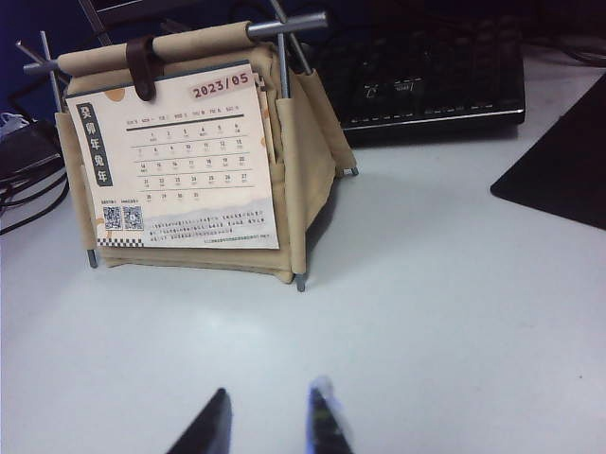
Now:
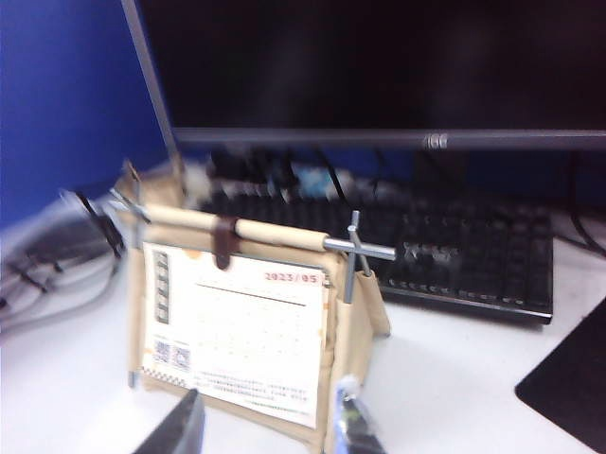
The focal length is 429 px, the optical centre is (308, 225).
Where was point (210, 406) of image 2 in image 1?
[174, 264]
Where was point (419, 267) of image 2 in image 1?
[381, 98]
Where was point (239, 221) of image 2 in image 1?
[155, 40]
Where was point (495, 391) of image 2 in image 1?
[470, 194]
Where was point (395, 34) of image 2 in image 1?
out of view
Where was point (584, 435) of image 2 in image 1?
[568, 210]
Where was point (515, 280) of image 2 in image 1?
[482, 84]
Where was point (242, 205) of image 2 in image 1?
hidden
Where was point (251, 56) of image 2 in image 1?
out of view
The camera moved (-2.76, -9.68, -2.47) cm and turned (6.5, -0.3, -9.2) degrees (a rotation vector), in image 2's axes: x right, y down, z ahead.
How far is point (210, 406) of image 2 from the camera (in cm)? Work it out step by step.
Same point in image 1: (174, 264)
Lens distortion: small
With the camera's turn undone = (174, 264) rotated by (-6.5, 0.3, 9.2) degrees = (166, 291)
Parallax in y = 291 − 406 = -115 px
Pixels from centre = 291 − 225 = 66 px
Depth = (focal length × move down − pixels from centre × move ahead) / parallax = (429 × (-9.68) − 66 × (-2.47)) / (-115) = (-4152.72 − (-163.02)) / (-115) = -3989.7 / (-115) = 34.7 cm
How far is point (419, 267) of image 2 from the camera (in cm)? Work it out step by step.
Same point in image 1: (381, 98)
Lens distortion: small
With the camera's turn undone = (381, 98) rotated by (-6.5, 0.3, 9.2) degrees = (397, 162)
Parallax in y = 162 − 267 = -105 px
Pixels from centre = 162 − 225 = -63 px
Depth = (focal length × move down − pixels from centre × move ahead) / parallax = (429 × (-9.68) − (-63) × (-2.47)) / (-105) = (-4152.72 − 155.61) / (-105) = -4308.33 / (-105) = 41.0 cm
